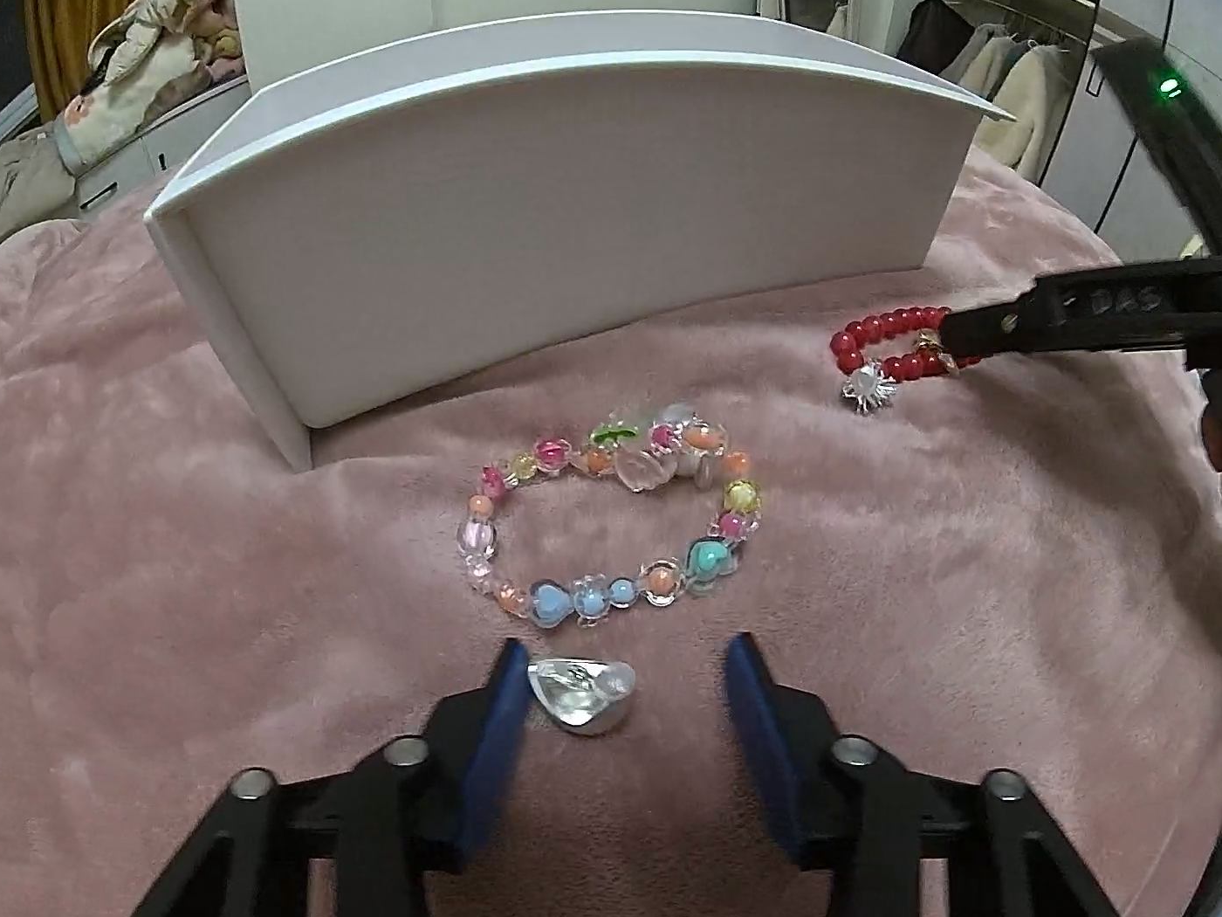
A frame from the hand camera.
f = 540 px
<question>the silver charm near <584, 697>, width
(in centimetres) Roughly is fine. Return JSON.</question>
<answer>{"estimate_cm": 2}</answer>
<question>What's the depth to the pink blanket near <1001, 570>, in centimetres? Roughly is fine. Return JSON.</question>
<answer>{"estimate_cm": 12}</answer>
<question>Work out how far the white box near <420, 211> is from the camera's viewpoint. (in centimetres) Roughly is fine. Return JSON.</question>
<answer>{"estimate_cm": 11}</answer>
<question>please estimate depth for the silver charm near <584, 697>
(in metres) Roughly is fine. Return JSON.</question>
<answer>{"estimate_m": 0.11}</answer>
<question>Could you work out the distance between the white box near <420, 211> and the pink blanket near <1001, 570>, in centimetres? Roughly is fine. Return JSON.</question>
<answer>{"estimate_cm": 18}</answer>
